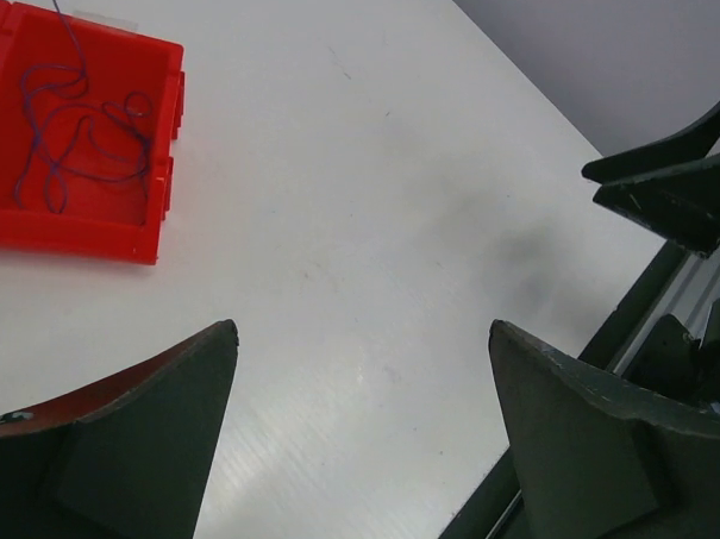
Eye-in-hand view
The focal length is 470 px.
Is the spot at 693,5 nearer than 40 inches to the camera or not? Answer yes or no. Yes.
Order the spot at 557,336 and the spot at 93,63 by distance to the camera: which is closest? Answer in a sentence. It's the spot at 93,63.
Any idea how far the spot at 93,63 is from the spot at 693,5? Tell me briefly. About 26.1 inches.
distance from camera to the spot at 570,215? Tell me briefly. About 22.9 inches.
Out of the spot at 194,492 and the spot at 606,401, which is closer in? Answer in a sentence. The spot at 606,401 is closer to the camera.
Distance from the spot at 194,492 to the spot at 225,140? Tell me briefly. About 15.3 inches apart.
